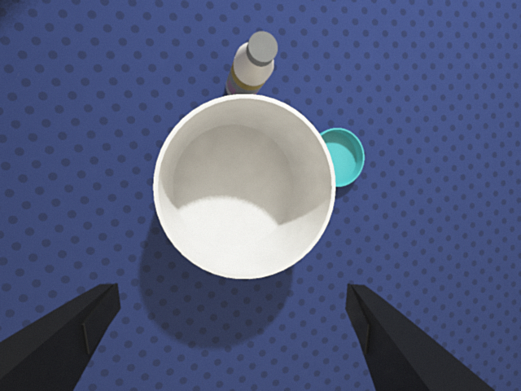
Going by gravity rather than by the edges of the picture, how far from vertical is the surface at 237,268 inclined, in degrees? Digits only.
1
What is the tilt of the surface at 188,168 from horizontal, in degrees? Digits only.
0
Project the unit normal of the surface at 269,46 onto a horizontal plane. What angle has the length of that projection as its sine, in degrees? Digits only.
0
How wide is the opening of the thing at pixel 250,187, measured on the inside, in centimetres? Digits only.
19.1
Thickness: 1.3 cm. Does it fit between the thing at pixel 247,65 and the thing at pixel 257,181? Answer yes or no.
yes
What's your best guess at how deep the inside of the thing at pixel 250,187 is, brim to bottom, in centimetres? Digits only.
11.3
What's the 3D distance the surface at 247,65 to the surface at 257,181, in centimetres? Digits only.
16.9
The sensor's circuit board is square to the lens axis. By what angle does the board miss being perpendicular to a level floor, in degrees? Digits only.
77
